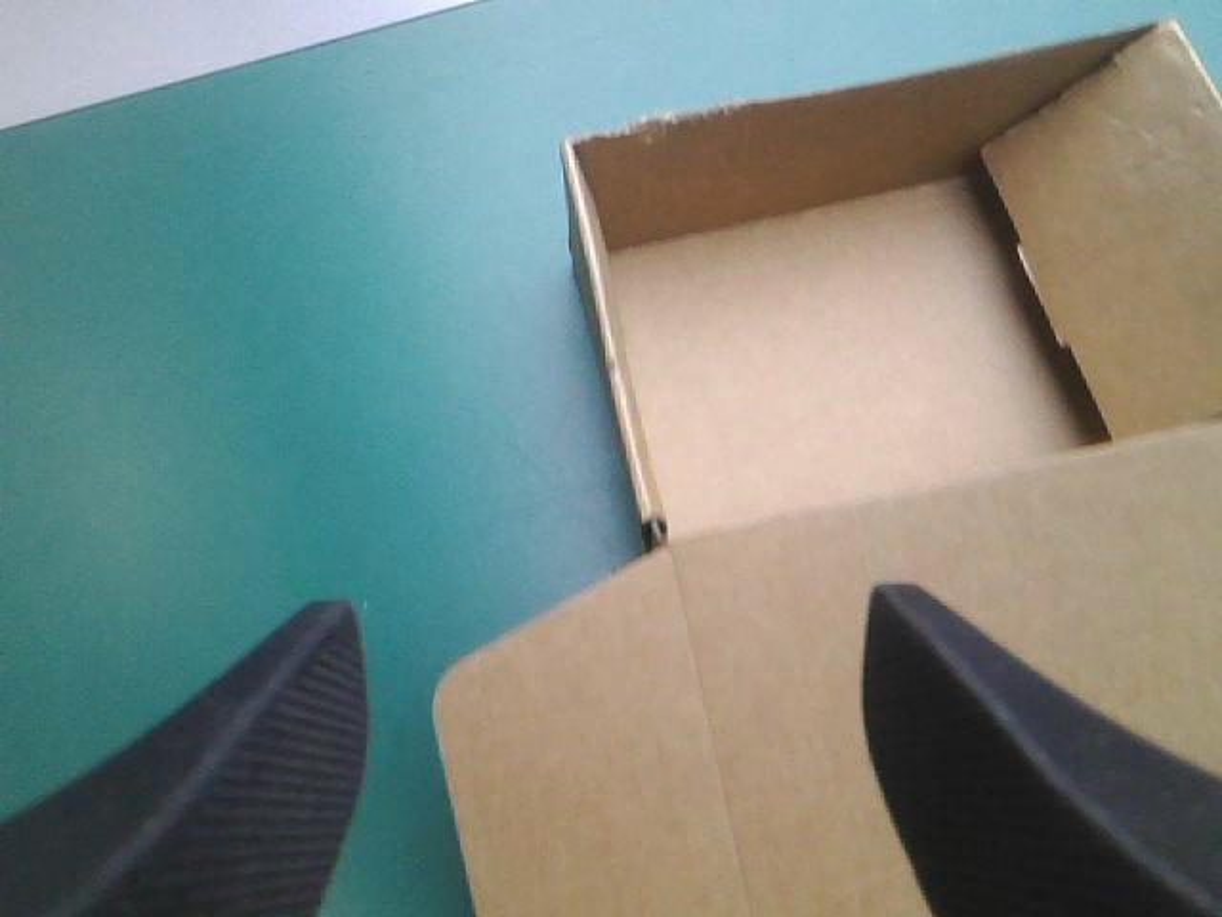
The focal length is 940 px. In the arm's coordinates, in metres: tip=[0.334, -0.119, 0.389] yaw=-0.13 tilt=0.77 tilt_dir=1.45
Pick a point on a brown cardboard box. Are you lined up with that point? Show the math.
Brown cardboard box: at (854, 405)
Where the gripper would land if lowered vertically: (620, 769)
Offset right in the image ≈ 0.121 m
Offset up in the image ≈ 0.164 m
Image right, in the arm's axes = (cos(yaw), sin(yaw)) = (cos(-0.13), sin(-0.13)) = (0.992, -0.130)
Image up, in the arm's axes = (-sin(yaw), cos(yaw)) = (0.130, 0.992)
Move = offset right × image right + offset up × image up = 0.121 × (0.992, -0.130) + 0.164 × (0.130, 0.992) = (0.141, 0.147) m
Goal = tip + move = (0.334, -0.119) + (0.141, 0.147) = (0.475, 0.028) m
Distance to move = √(0.141² + 0.147²) = 0.204 m
Lined up (within 0.02 m)? 0.204 ≥ 0.02, so no
